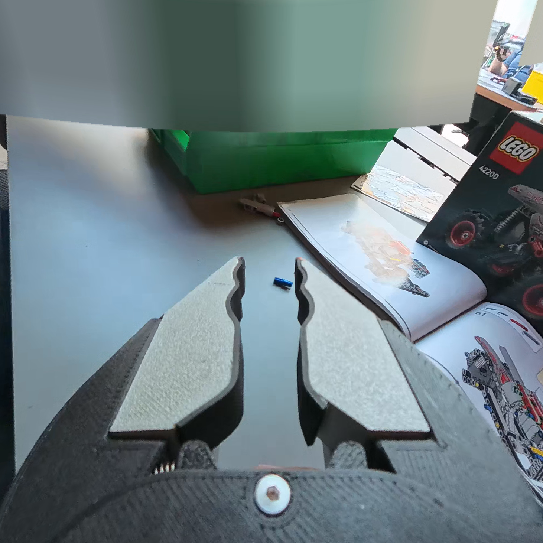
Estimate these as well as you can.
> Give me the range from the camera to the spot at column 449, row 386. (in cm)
7.2 centimetres
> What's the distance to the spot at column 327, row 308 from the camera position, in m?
0.099 metres
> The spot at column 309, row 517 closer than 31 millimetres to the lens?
no
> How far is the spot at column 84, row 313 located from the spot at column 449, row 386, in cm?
20.9 centimetres
